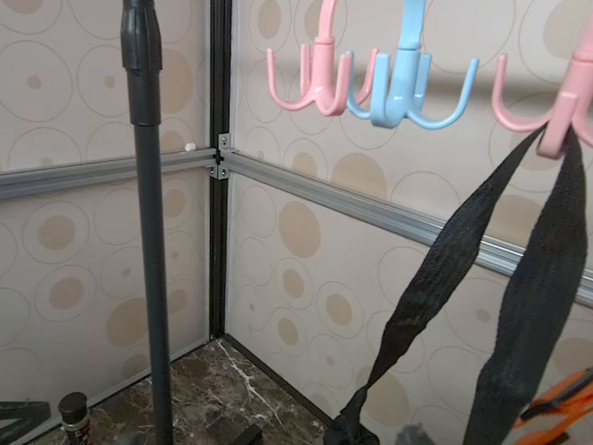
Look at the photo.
> Checking: how far is the point at (394,254) from my camera right now? No need to be exact.
The point at (394,254) has a depth from the camera of 618 mm.
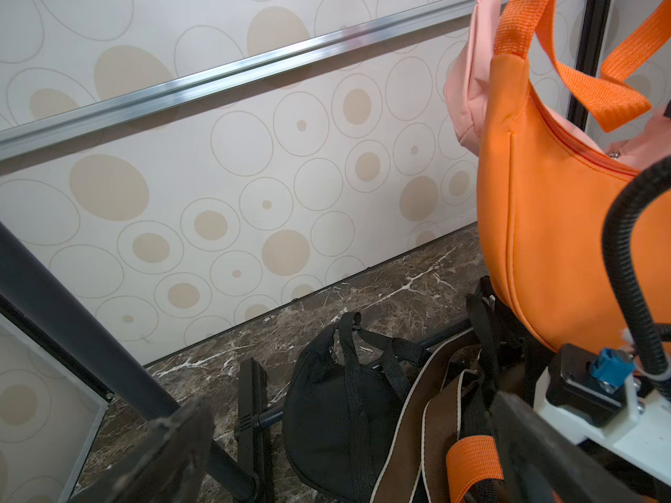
> Checking: how far is the black bag @ (338,413) from my camera right now? No need to be exact.
The black bag @ (338,413) has a depth from the camera of 371 mm.
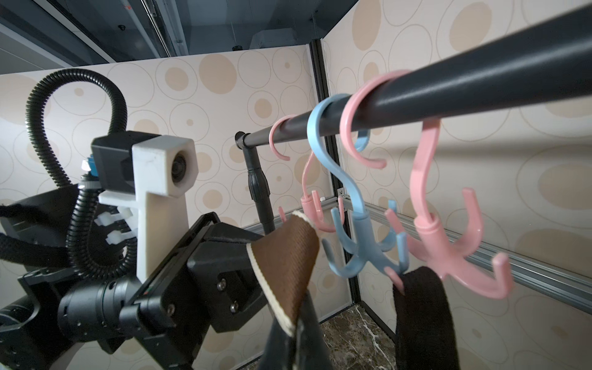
> Checking: how far is the point at (66,289) from my camera right now? No need to be exact.
The point at (66,289) has a depth from the camera of 170 mm.
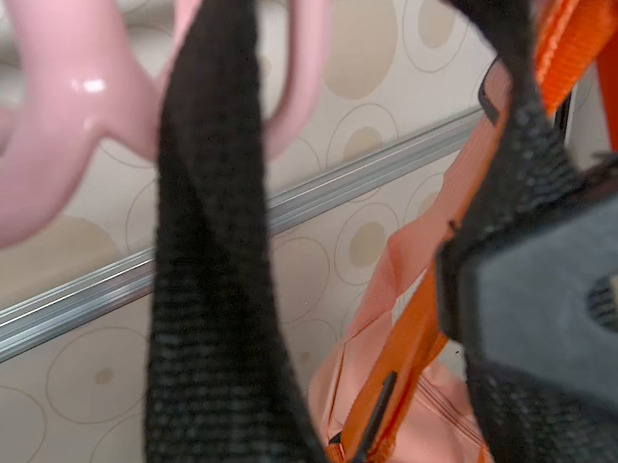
> Checking: how far is the point at (86,402) from my camera right now? No need to be exact.
The point at (86,402) has a depth from the camera of 412 mm.
